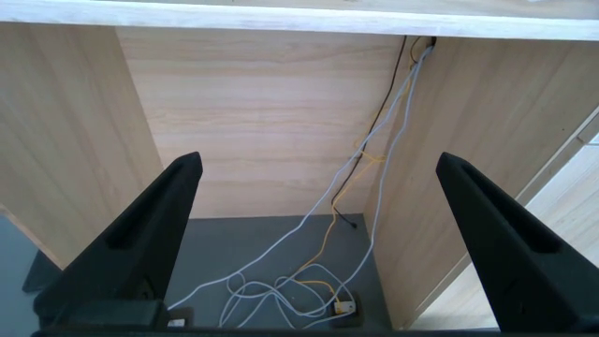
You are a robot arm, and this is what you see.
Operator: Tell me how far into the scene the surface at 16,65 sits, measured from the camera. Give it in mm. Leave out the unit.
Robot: 432
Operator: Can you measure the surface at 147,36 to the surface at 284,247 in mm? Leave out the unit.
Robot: 792
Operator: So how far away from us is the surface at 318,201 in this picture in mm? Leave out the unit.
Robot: 1203
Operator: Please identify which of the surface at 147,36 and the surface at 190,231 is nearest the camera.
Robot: surface at 147,36
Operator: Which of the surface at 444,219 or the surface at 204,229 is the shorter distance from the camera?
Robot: surface at 444,219
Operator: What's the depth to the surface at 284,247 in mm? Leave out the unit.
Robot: 1168
